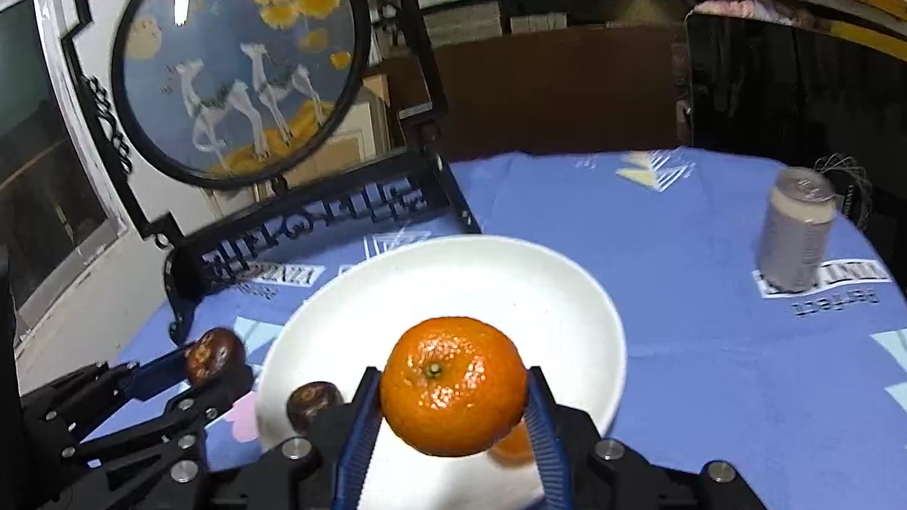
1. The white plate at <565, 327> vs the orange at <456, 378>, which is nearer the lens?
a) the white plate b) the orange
b) the orange
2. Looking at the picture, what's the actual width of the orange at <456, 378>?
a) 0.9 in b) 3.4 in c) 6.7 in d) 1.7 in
d) 1.7 in
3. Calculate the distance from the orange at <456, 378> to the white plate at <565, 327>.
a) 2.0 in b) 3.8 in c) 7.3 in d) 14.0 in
c) 7.3 in
